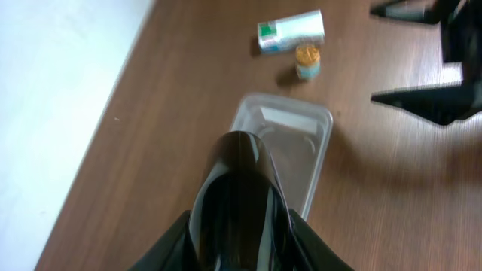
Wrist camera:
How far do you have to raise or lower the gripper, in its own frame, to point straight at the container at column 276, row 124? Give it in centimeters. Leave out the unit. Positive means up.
-10.6

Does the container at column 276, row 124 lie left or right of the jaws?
right

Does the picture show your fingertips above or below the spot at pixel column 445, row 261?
above

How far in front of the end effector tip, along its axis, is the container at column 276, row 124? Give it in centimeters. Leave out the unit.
34.2

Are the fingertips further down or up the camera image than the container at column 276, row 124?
down

